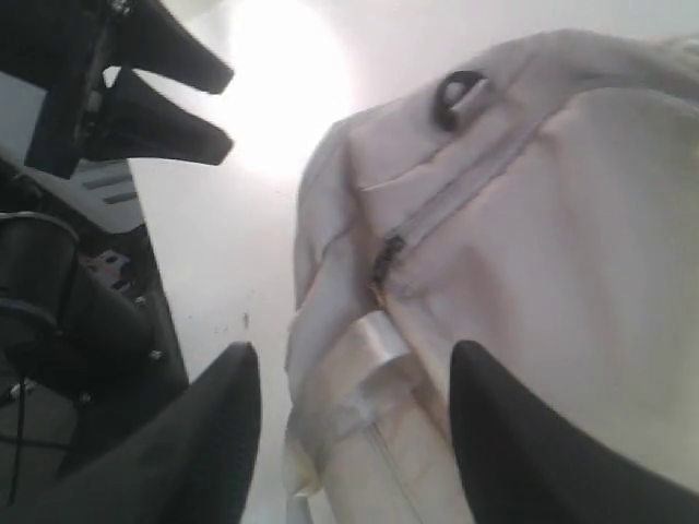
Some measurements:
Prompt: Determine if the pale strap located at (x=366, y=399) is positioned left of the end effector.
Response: no

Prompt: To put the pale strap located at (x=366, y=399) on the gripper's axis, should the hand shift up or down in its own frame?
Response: down

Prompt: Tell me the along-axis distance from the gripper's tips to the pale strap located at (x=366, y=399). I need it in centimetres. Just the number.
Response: 15.3

